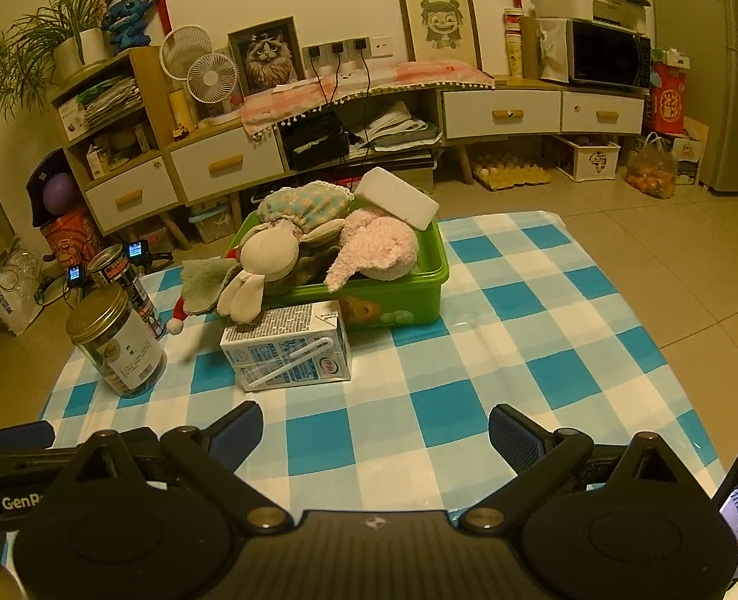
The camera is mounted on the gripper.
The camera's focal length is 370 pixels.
Guess how far the point at <139, 252> is from the lens. Tell me briefly.
Answer:
Roughly 43.4 inches.
depth from camera for the point at <88, 218>
Tell me briefly.
Answer:
46.8 inches, roughly.
Is the point at <449, 183> farther from the camera than the point at <442, 465>?
Answer:
yes
which is nearer, the point at <533, 241> or the point at <274, 142>
Tell me briefly.
Answer:
I'd say the point at <533, 241>.
Let me know the depth of the point at <603, 132>. Tell me briefly.
Answer:
The depth is 46.2 inches.
